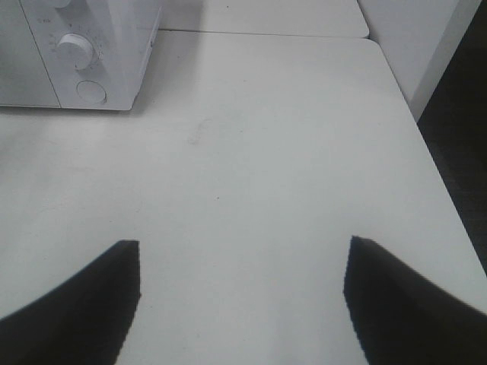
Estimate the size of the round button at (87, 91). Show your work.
Real span ≈ 3.6 cm
Edges: (77, 90), (106, 93)
Span in the image = √((106 − 77)² + (93 − 90)²) = 29 px
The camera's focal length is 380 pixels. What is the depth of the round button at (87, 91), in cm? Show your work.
Depth = focal length × real span / span in the image = 380 × 3.6 / 29 = 47.2 cm
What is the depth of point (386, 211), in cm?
44.6
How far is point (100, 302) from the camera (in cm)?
8.8
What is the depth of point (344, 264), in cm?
39.8
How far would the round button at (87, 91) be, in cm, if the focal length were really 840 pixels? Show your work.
Depth = focal length × real span / span in the image = 840 × 3.6 / 29 = 104.3 cm
